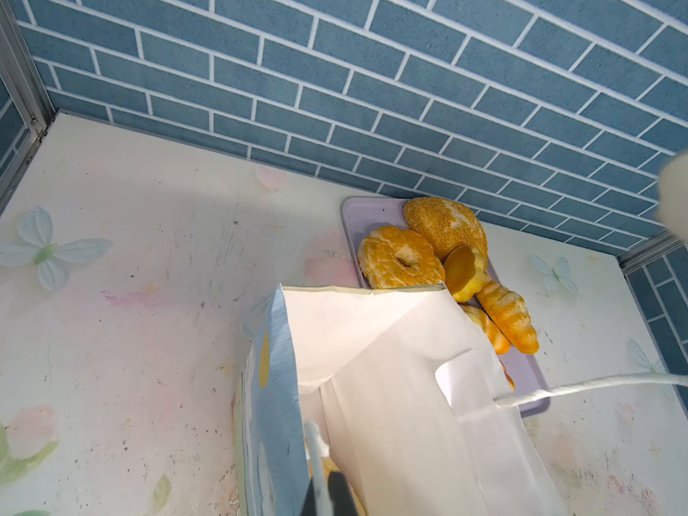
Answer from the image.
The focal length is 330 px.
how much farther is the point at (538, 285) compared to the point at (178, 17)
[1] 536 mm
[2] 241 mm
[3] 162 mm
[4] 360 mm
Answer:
[2] 241 mm
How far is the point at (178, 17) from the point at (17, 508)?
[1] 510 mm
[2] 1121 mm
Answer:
[1] 510 mm
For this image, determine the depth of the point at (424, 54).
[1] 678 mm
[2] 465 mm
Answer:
[2] 465 mm
